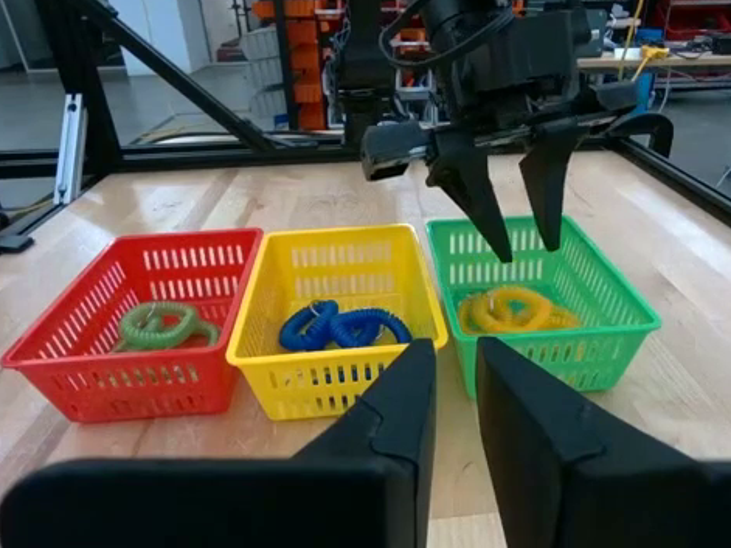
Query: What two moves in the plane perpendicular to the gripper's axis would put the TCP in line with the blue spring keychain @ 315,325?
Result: 0.067 meters left, 0.087 meters down
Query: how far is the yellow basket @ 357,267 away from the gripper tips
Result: 0.276 meters
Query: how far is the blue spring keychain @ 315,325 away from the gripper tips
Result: 0.220 meters
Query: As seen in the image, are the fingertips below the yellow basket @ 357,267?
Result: yes
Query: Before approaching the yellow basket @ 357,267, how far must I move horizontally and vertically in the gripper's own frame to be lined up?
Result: 0.047 meters left, 0.074 meters down
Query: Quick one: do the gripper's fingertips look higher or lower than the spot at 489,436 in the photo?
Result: higher
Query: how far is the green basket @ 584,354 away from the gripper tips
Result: 0.181 meters
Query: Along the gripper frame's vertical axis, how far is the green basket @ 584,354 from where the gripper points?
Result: 0.079 meters down
